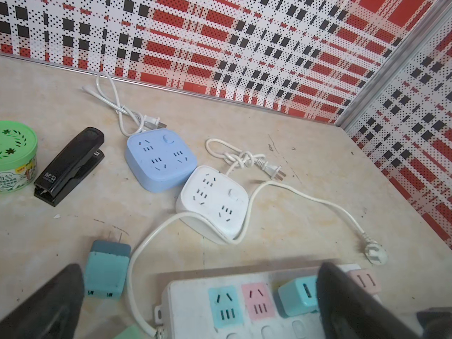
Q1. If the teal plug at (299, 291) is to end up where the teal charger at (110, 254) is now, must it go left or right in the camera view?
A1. left

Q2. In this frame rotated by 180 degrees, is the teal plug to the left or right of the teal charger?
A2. left

